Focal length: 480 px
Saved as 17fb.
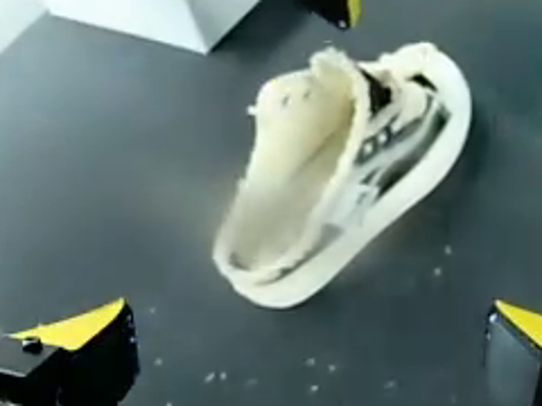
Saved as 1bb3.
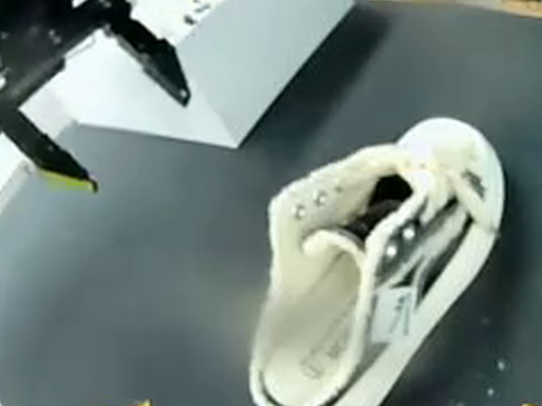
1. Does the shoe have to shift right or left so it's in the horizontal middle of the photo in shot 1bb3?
Left
